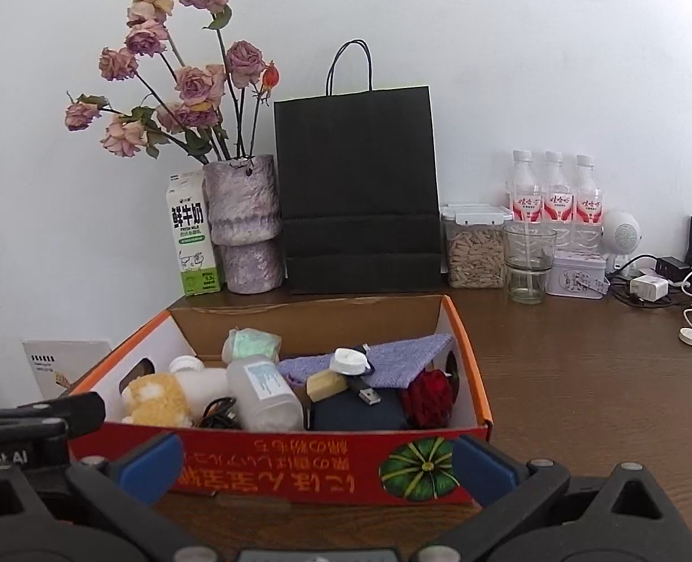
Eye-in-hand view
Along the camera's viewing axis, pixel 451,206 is 72.5cm out.
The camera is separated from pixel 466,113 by 69.2cm.
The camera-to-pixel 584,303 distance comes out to 58.9cm.
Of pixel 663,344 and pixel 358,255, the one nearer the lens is pixel 663,344.
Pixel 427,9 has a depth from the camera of 63.8cm.
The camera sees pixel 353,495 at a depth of 25.8cm.
